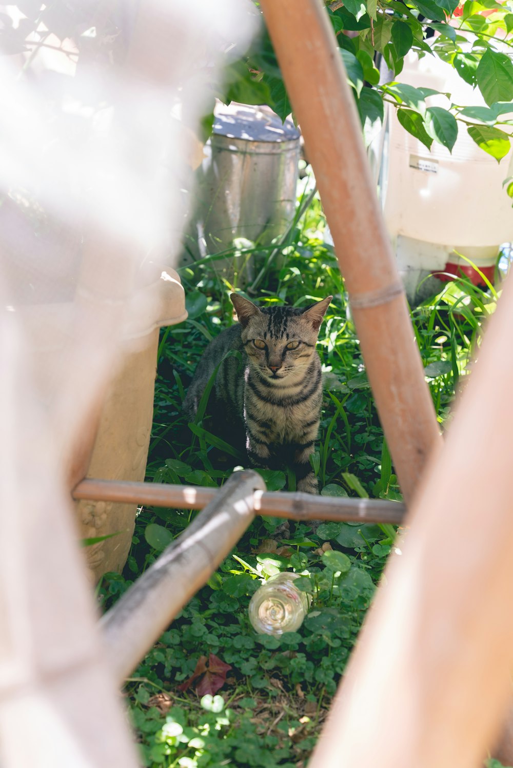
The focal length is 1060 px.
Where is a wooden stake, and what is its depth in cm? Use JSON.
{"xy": [259, 501], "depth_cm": 133.1}
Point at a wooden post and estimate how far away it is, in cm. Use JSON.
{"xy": [177, 574], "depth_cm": 122.3}
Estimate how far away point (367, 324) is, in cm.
126.4
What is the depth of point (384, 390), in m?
1.277
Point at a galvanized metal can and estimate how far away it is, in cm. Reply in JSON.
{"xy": [244, 190], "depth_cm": 272.3}
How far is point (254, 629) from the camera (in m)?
1.574
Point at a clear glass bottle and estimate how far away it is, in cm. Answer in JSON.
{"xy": [279, 605], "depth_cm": 155.8}
